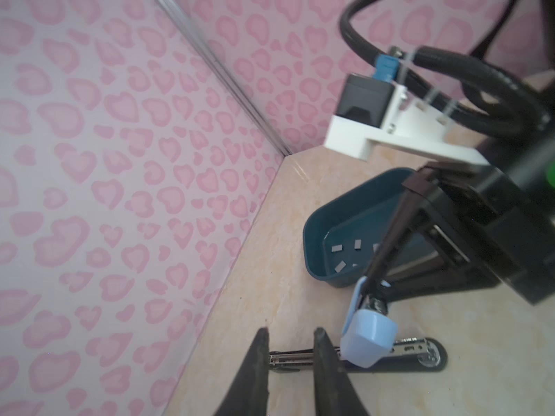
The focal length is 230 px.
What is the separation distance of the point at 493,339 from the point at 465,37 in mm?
555

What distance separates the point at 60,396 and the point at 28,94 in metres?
0.559

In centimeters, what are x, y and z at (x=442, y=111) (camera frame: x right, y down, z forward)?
(10.2, -5.6, 13.9)

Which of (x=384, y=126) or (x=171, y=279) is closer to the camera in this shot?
(x=384, y=126)

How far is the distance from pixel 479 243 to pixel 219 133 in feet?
2.453

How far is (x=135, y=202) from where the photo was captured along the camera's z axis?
591 millimetres

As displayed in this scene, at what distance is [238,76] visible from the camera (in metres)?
0.780

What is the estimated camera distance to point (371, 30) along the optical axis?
0.540 m

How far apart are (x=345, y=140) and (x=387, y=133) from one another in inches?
0.98

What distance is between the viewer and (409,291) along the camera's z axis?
0.156 m

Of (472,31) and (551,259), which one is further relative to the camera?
(472,31)

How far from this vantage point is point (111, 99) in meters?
0.578

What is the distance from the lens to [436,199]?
0.130 meters

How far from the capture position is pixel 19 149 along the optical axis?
47.3 cm

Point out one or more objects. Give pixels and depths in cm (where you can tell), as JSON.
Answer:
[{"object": "dark teal tray", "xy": [311, 230], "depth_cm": 50.6}, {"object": "staples", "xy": [338, 266]}]

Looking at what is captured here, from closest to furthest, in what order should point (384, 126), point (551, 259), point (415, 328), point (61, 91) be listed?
point (551, 259)
point (384, 126)
point (415, 328)
point (61, 91)

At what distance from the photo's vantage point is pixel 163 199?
25.02 inches

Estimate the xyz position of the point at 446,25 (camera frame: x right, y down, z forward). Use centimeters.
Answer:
(36.3, -36.6, 48.0)
